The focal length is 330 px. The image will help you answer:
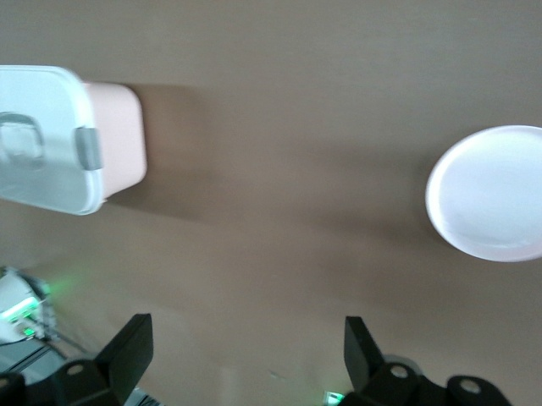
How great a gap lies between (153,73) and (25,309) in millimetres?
824

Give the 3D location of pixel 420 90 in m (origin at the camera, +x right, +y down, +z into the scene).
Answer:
(0.202, -0.156, 0.446)

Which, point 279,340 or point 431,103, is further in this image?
point 279,340

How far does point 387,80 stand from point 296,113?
141 mm

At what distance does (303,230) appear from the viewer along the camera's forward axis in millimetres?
576

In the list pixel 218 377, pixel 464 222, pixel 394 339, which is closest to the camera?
pixel 464 222

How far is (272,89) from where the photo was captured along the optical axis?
1.718 feet

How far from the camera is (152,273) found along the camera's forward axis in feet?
2.474

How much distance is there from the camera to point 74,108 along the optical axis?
1.587 feet

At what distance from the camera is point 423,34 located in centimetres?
42.6

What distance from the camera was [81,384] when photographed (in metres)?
0.099

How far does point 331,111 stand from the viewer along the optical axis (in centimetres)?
49.9

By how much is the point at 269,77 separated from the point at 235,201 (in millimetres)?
226

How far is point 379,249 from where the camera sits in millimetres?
534

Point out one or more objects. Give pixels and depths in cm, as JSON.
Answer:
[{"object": "white lidded box", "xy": [52, 139], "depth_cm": 52.9}, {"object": "pink plate", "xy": [491, 193], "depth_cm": 44.5}]

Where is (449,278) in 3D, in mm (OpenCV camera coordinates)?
(273, 116, 505)

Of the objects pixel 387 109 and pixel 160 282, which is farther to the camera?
pixel 160 282

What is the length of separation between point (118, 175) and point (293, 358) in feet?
1.616
